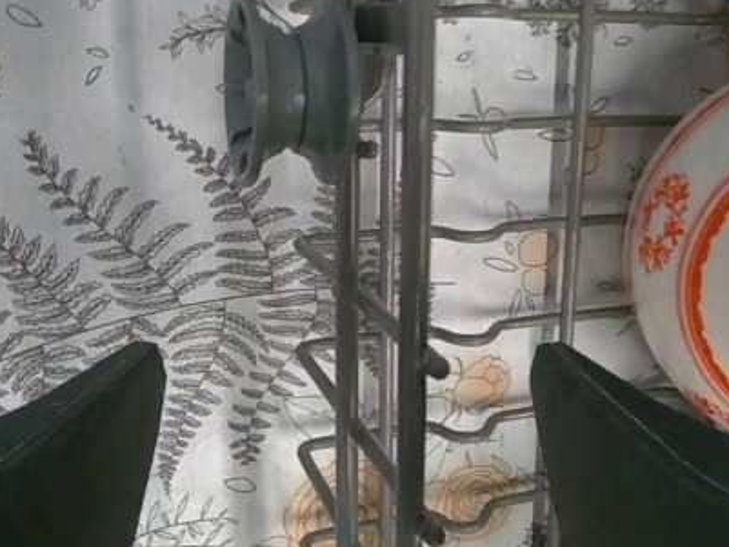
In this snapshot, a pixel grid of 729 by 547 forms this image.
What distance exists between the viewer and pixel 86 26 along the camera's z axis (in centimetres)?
18.3

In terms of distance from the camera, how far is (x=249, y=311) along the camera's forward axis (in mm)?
212

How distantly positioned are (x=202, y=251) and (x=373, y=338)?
0.175ft

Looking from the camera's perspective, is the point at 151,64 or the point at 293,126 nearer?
the point at 293,126

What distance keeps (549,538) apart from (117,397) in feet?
0.60

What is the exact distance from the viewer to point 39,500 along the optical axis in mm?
90

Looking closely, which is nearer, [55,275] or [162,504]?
[55,275]

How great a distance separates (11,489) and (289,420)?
0.14 metres

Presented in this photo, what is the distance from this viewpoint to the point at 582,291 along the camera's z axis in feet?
0.79

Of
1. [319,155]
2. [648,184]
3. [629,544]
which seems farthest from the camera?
[648,184]

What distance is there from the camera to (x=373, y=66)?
0.386ft

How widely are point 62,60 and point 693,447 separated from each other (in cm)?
16.0

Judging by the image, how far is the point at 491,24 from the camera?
211 mm

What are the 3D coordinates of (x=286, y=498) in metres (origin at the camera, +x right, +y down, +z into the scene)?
(-0.023, 0.065, 0.229)

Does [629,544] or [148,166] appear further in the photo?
[148,166]

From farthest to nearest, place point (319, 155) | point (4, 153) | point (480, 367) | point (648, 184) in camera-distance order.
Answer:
point (480, 367) > point (648, 184) > point (4, 153) > point (319, 155)

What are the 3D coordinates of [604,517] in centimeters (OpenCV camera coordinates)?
(3.3, 3.3, 10.7)

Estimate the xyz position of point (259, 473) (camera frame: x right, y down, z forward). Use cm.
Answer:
(-3.0, 5.7, 22.4)

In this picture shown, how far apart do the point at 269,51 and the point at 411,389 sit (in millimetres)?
57

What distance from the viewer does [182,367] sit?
8.27 inches

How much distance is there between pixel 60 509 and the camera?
97 mm

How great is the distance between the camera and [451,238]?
222 millimetres

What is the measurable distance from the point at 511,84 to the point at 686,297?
7.4 centimetres
